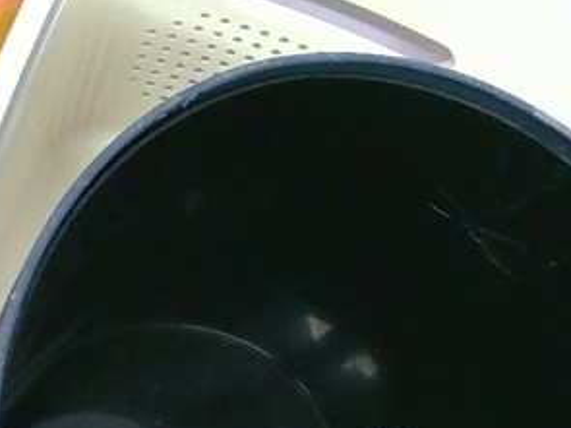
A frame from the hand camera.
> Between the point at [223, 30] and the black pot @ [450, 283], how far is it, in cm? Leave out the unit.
17.3
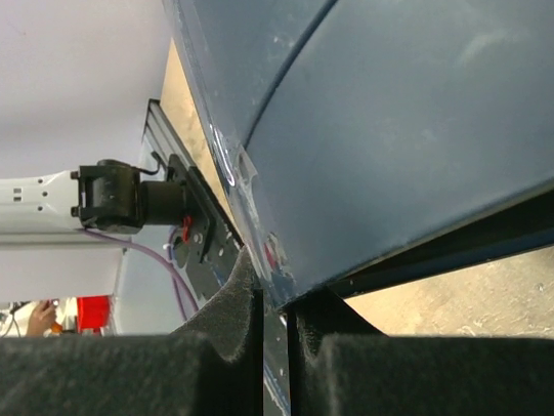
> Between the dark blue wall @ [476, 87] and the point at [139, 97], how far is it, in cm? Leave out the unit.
83.8
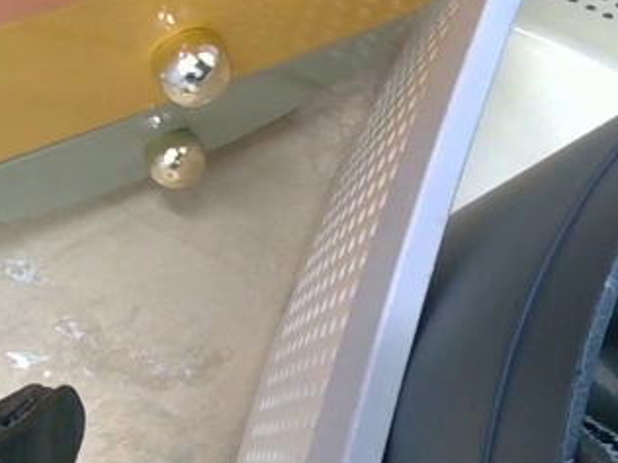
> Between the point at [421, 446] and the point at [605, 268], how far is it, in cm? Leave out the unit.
6.4
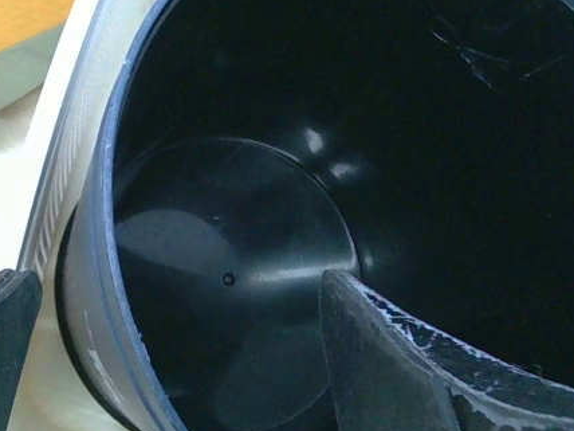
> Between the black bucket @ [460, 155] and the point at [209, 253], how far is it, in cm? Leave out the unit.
18.0
